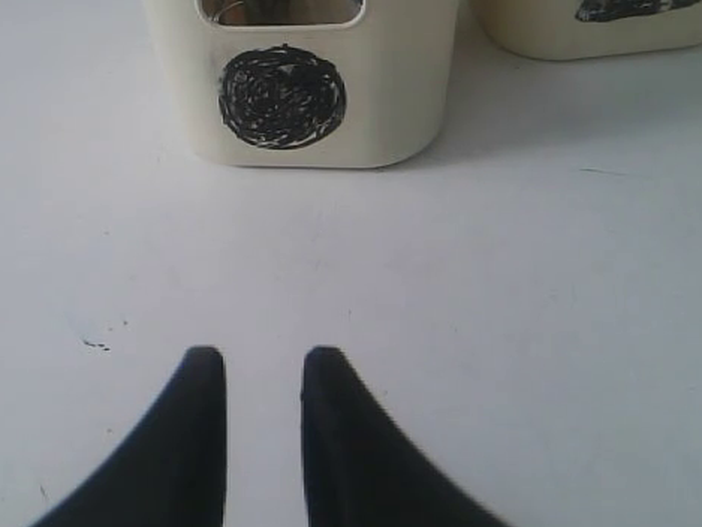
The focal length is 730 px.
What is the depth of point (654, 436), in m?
0.285
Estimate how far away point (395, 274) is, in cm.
36.9
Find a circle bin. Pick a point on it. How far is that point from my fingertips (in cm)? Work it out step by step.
Where the fingertips would meet: pixel (263, 399), depth: about 12.0 cm
Circle bin: pixel (337, 83), depth: about 38.6 cm
Ahead = object depth - fingertip depth = 38.6 - 12.0 = 26.6 cm
Right of the fingertips: about 4.2 cm
Down from the fingertips: about -9.5 cm
Distance = sqrt(ahead^2 + right^2 + down^2) = sqrt(26.6^2 + 4.2^2 + (-9.5)^2) = 28.6 cm
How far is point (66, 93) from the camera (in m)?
0.554
